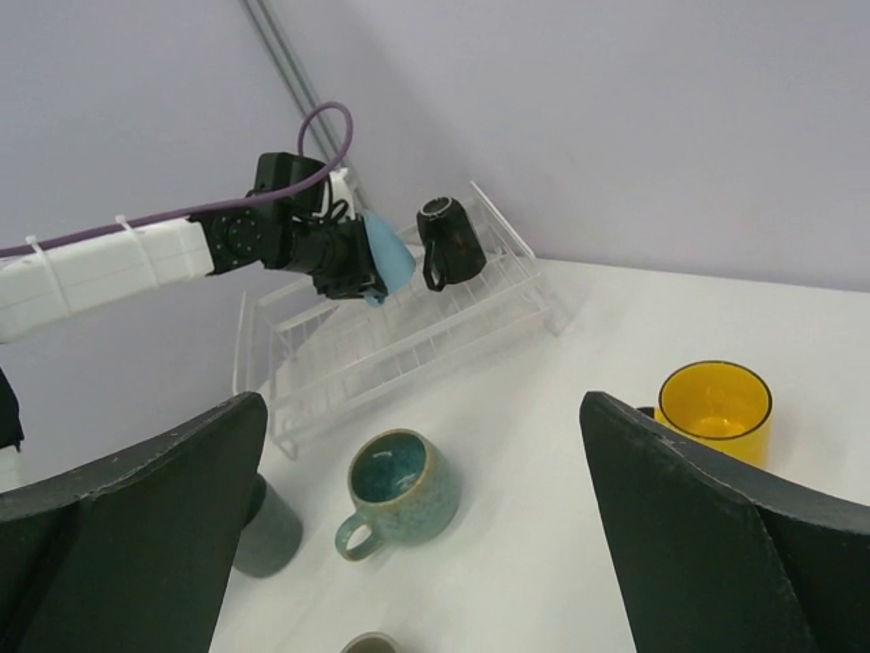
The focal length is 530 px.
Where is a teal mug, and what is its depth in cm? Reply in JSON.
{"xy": [388, 479], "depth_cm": 60.1}
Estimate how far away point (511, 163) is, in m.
0.757
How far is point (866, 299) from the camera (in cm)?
57.2
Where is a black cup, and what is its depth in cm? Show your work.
Pixel: (454, 259)
Edge pixels: (431, 200), (460, 282)
Span in pixels = √((460 − 431)² + (282 − 200)²) = 87 px
Physical span ≈ 12.4 cm
Distance = focal length × physical span / span in pixels = 530 × 12.4 / 87 = 75.5 cm
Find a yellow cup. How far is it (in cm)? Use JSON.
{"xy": [714, 402], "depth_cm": 50.8}
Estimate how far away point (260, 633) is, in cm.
54.5
